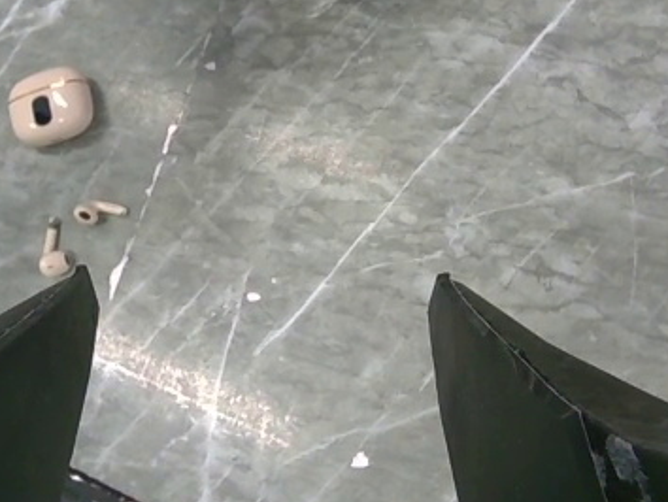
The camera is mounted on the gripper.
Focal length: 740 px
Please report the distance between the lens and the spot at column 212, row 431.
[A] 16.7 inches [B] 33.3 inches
A
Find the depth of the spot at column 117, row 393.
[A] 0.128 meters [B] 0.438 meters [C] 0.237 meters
B
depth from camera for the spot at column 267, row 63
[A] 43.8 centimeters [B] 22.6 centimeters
A
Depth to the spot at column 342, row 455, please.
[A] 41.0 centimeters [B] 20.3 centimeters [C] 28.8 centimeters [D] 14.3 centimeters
A
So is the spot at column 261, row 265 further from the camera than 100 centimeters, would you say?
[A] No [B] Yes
A
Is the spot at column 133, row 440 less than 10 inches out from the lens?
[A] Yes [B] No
B
